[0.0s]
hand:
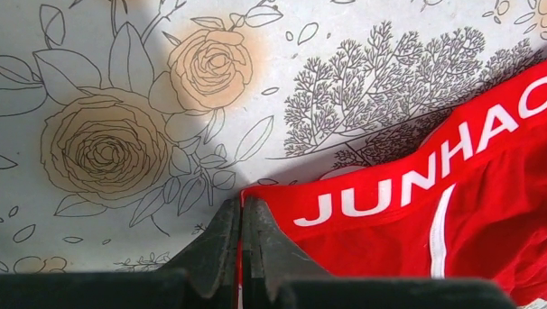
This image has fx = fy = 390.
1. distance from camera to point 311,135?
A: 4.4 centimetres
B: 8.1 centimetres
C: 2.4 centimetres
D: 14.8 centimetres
D
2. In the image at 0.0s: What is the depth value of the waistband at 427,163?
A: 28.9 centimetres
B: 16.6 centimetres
B
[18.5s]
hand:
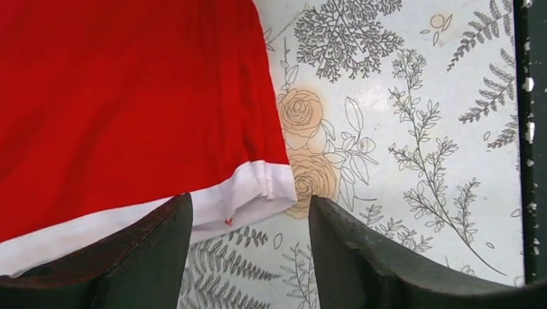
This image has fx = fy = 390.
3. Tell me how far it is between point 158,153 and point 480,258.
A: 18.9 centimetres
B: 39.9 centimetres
A
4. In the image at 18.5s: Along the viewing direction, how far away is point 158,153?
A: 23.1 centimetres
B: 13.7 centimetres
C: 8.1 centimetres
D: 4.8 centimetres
A
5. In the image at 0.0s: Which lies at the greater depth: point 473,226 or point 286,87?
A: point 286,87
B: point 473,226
B
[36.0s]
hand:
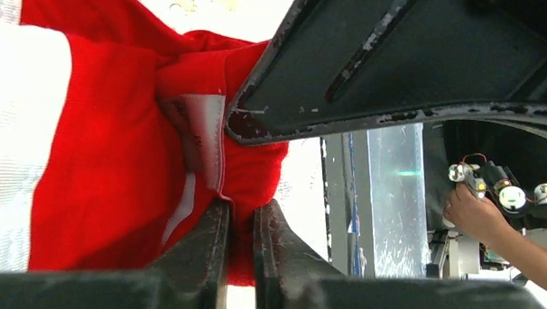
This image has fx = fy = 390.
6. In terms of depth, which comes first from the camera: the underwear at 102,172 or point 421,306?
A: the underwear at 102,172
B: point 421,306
B
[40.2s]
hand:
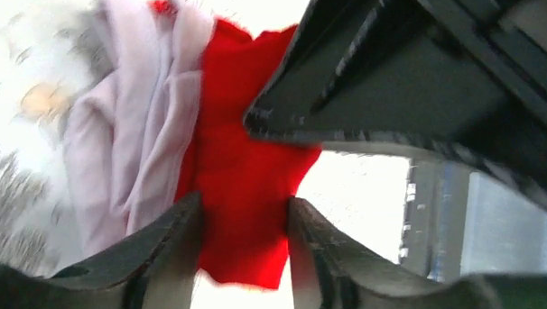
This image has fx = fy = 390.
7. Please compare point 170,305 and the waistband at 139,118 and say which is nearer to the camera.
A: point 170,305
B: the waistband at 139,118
A
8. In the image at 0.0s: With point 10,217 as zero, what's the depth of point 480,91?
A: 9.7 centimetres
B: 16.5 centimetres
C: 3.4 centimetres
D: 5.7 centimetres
D
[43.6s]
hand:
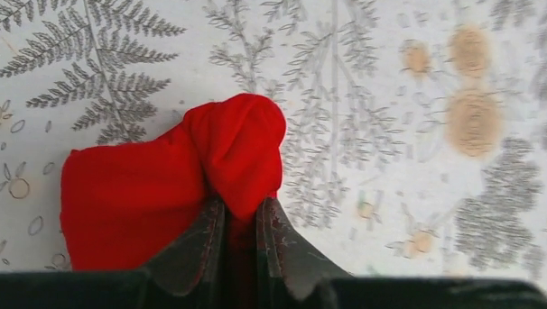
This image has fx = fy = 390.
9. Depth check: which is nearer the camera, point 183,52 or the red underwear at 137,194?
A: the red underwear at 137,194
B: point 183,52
A
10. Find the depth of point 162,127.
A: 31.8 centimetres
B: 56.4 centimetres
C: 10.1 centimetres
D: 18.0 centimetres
D
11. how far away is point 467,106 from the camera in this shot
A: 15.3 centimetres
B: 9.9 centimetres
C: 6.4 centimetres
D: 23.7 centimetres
D
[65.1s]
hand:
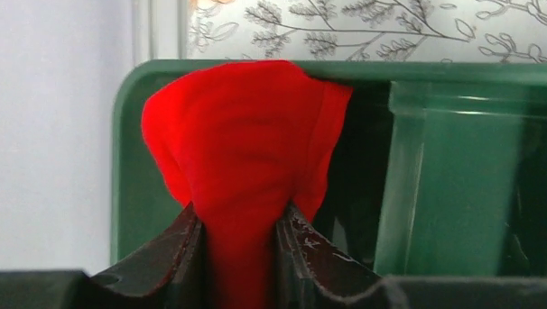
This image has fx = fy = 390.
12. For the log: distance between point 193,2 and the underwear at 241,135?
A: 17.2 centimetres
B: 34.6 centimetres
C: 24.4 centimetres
A
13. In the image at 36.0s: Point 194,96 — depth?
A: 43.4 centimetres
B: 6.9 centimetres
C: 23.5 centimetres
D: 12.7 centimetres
D
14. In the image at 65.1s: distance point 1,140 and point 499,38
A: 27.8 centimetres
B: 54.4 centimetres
A
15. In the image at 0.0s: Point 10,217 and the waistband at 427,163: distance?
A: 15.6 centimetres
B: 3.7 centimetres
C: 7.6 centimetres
A
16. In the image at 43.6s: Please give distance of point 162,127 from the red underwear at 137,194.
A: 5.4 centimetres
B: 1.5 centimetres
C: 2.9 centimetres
A
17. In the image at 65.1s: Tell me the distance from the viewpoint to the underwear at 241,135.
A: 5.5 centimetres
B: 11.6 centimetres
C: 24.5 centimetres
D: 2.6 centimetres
B
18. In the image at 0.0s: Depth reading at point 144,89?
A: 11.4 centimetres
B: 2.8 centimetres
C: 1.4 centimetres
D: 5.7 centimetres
A
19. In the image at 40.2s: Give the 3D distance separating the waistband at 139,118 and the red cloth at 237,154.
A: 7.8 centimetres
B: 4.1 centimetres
B
